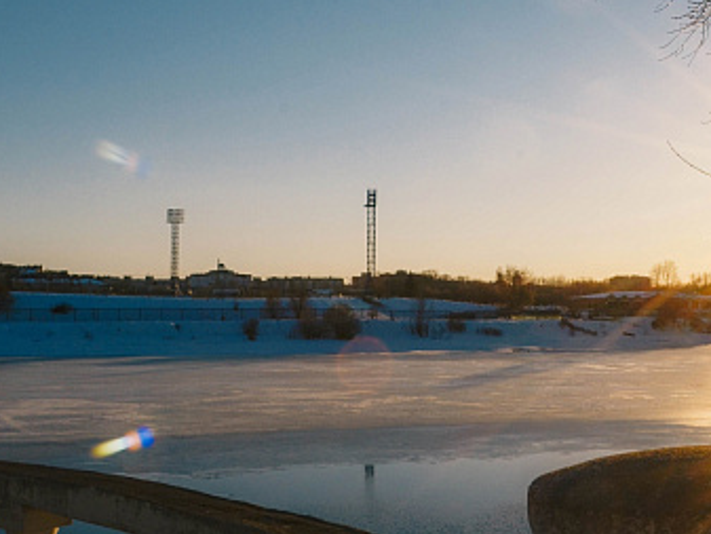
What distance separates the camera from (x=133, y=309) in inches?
2837

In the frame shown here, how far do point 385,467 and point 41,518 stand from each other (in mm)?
13446

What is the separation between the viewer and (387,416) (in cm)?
2390

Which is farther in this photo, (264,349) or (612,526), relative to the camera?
(264,349)

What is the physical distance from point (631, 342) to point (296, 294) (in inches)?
941

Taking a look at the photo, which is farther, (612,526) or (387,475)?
(387,475)

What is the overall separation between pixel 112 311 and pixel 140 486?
232ft

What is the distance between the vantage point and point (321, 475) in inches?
648

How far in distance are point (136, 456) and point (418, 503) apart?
577 cm

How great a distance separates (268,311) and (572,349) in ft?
64.9

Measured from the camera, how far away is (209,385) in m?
31.8

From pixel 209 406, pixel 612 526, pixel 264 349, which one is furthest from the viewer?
pixel 264 349

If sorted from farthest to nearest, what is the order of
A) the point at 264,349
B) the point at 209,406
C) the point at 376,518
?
the point at 264,349, the point at 209,406, the point at 376,518

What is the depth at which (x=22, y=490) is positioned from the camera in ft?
13.3

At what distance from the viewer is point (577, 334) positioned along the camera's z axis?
222ft

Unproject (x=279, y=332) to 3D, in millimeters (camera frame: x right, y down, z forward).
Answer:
(-4277, 3778, 59565)

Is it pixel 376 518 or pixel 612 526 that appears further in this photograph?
pixel 376 518

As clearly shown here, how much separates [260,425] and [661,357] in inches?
1235

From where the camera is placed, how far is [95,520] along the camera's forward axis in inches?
148

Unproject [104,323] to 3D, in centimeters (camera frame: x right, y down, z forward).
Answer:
(-1457, 337, 6197)

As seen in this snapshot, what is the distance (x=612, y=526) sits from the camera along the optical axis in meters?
1.42

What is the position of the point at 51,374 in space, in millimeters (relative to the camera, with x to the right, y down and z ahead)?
(-10188, 3662, 35966)

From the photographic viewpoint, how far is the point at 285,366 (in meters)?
41.0
